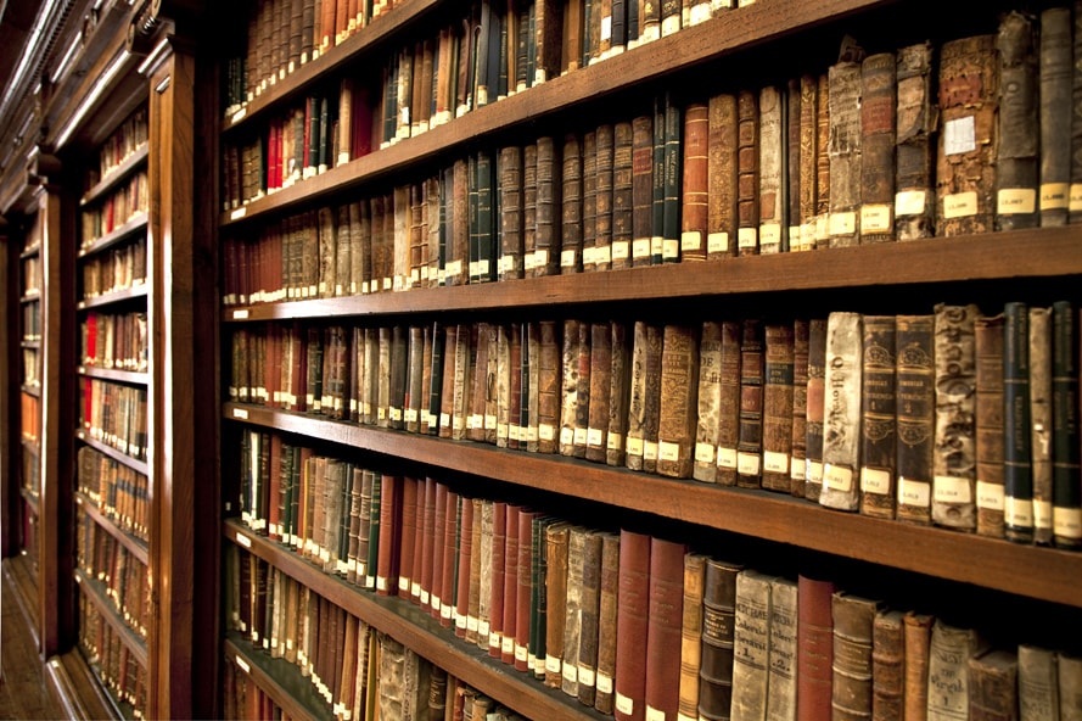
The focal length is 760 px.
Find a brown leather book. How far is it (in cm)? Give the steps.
Location: (949, 409)
Opposite edges: (954, 307), (954, 526)
Size in pixels = 526 − 307 = 219 px
Actual size ≈ 18.2 cm
Depth = focal length × actual size ÷ size in pixels = 760 × 18.2 ÷ 219 = 63.2 cm
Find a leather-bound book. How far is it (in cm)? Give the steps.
Location: (1064, 428)
Opposite edges: (1061, 301), (1066, 547)
Size in pixels = √((1066 − 1061)² + (547 − 301)²) = 246 px
Actual size ≈ 18.8 cm
Depth = focal length × actual size ÷ size in pixels = 760 × 18.8 ÷ 246 = 58.1 cm
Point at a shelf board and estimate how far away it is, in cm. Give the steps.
Location: (112, 616)
Opposite edges: (76, 569), (146, 666)
Size in pixels = √((146 − 76)² + (666 − 569)²) = 120 px
Actual size ≈ 34.2 cm
Depth = focal length × actual size ÷ size in pixels = 760 × 34.2 ÷ 120 = 216.6 cm
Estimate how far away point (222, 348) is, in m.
1.712
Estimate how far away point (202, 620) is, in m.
1.679
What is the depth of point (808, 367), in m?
0.733
